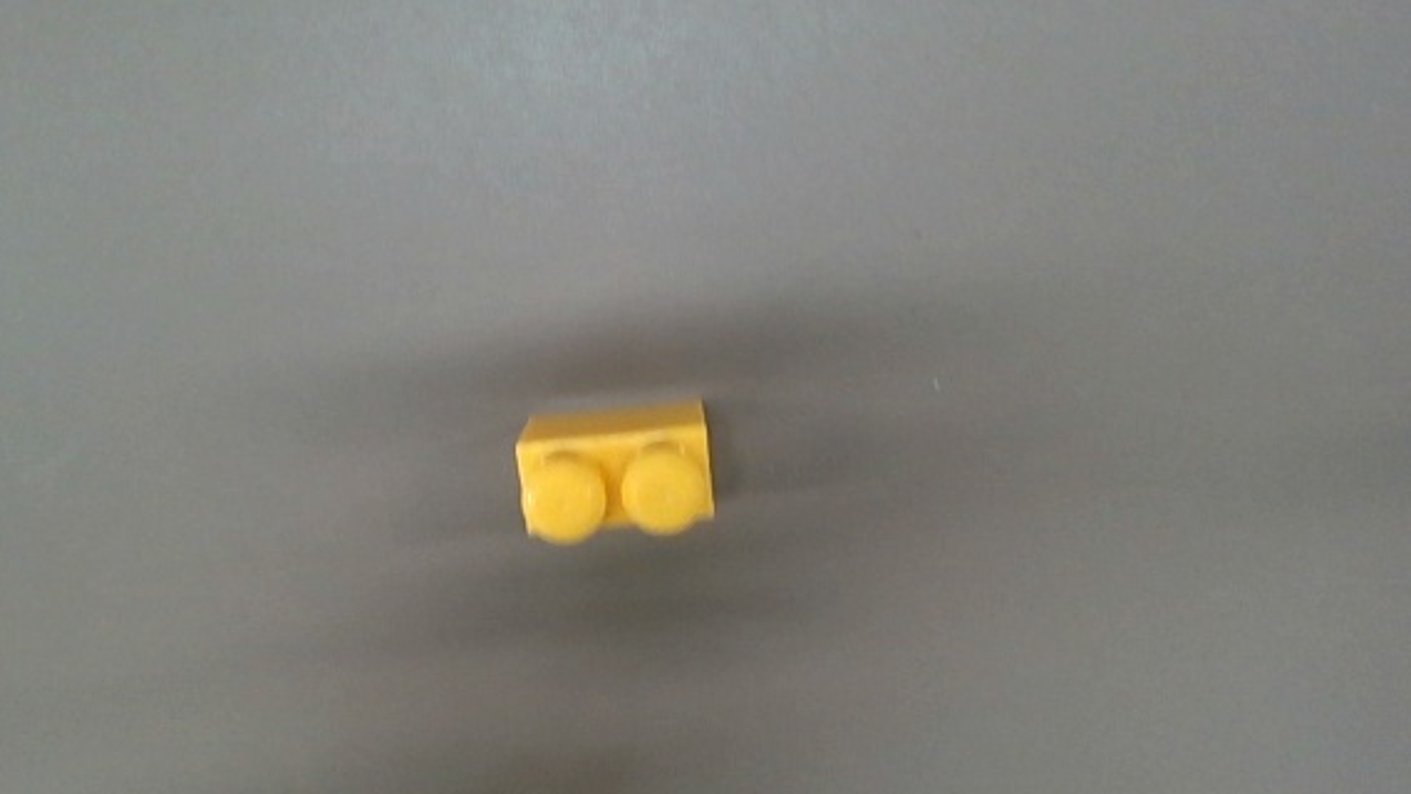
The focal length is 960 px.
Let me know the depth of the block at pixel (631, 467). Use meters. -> about 0.305 m
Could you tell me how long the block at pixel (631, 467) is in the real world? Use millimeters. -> about 60 mm
